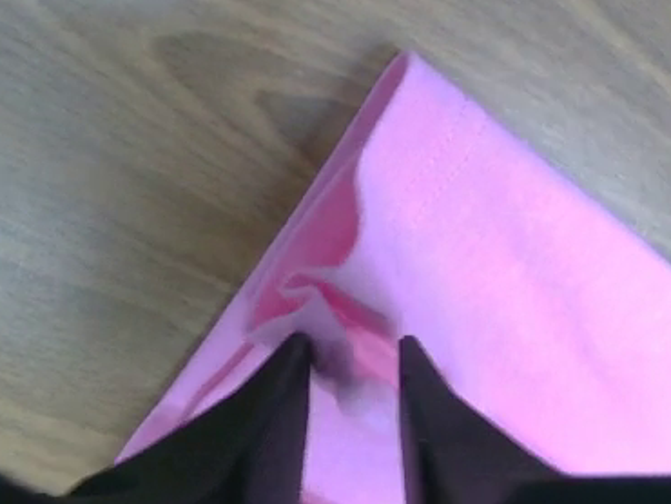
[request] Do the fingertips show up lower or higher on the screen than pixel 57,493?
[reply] higher
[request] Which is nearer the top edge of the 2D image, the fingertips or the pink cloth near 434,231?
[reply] the pink cloth near 434,231
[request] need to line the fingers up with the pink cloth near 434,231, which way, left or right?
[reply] right
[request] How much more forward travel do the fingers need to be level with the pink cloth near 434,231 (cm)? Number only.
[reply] 3.3
